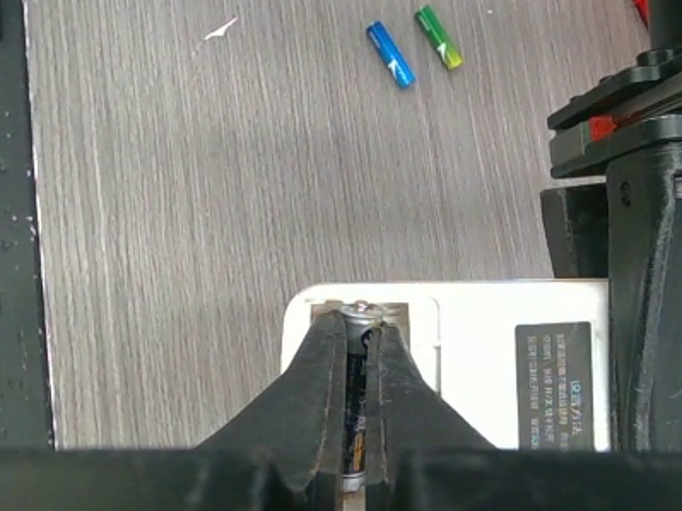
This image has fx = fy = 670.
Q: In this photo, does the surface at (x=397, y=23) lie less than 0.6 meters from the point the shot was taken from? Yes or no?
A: Yes.
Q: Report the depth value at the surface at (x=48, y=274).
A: Roughly 0.331 meters.
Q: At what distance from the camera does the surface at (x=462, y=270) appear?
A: Roughly 0.413 meters.
